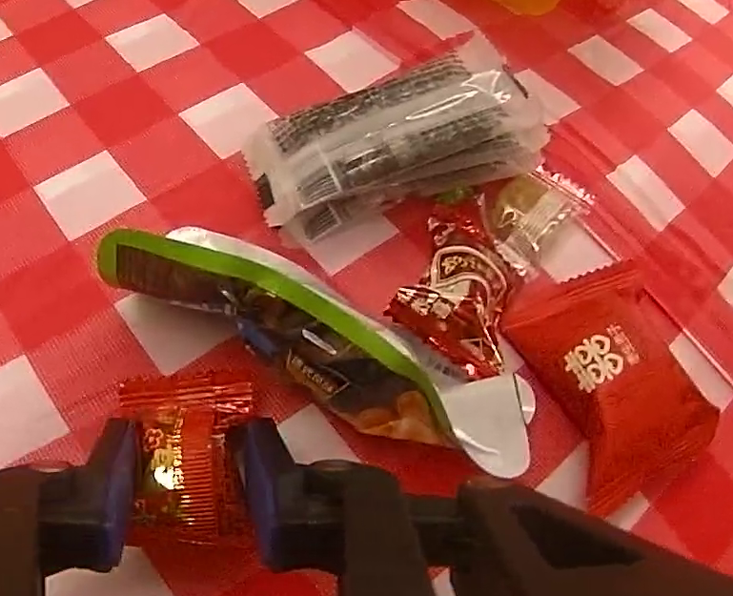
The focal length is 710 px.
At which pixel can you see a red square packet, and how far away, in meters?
(618, 384), 0.174 meters

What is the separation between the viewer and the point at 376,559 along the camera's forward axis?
7.9 cm

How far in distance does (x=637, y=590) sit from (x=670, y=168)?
8.66 inches

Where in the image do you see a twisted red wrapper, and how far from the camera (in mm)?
(456, 289), 186 mm

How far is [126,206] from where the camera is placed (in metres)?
0.210

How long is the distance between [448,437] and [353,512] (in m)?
0.071

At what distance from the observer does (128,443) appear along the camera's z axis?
0.119 metres

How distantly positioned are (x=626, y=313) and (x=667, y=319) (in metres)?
0.043

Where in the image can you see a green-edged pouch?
[308, 327]

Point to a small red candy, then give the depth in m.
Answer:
(184, 461), 0.134 m

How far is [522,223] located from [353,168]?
5.6cm

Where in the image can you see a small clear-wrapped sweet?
[532,217]

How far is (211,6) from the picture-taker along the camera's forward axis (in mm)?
269

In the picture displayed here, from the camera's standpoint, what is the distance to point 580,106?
265 mm

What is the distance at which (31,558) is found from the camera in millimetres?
70

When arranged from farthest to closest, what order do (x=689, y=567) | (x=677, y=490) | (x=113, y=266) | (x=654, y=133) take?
(x=654, y=133) → (x=677, y=490) → (x=113, y=266) → (x=689, y=567)

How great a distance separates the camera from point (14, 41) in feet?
0.808

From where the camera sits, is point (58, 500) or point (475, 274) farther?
point (475, 274)

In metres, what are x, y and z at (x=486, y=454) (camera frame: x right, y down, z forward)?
(0.028, 0.034, 0.155)

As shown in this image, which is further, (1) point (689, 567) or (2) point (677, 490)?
(2) point (677, 490)

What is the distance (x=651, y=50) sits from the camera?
30.2 centimetres

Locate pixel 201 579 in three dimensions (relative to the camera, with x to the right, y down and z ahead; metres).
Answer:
(-0.036, 0.067, 0.155)
